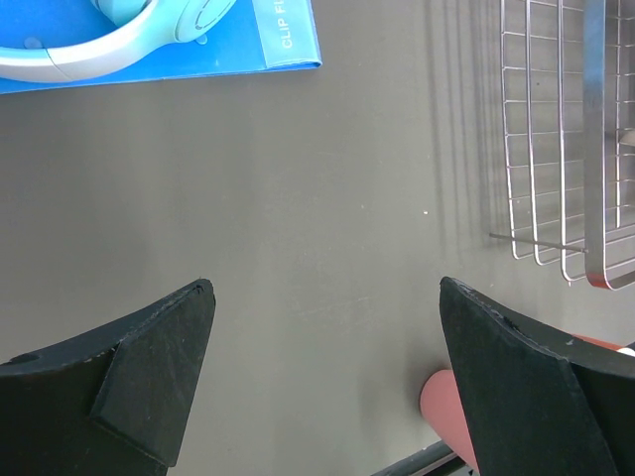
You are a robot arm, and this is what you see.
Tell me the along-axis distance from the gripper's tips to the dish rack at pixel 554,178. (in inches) Around 9.9in
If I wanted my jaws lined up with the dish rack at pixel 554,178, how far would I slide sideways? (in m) Right 0.257m
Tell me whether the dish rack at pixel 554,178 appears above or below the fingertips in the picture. Above
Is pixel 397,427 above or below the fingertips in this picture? Below
